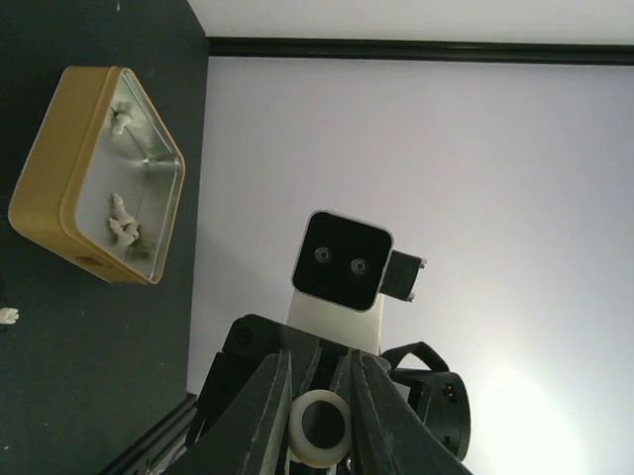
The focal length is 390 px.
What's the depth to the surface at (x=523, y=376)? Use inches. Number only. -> 30
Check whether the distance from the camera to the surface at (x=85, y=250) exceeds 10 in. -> yep
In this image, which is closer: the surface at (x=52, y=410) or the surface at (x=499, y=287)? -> surface at (x=52, y=410)
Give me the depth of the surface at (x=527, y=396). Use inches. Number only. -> 30
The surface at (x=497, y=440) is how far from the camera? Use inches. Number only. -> 29
